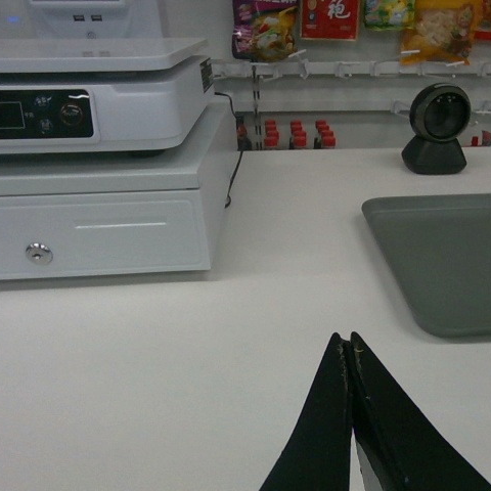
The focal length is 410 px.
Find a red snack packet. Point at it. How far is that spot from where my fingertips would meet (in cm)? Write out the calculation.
Where the fingertips would meet: at (340, 346), depth ~ 10.0 cm
Red snack packet: at (327, 17), depth ~ 107.0 cm
Forward = object depth - fingertip depth = 107.0 - 10.0 = 97.0 cm
Right of the fingertips ~ 5.3 cm
Down from the fingertips ~ -63.8 cm
Total distance = sqrt(forward**2 + right**2 + down**2) = sqrt(97.0**2 + 5.3**2 + (-63.8)**2) = 116.2 cm
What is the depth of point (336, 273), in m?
0.416
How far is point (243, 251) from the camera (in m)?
0.457
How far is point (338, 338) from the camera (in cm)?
9.7
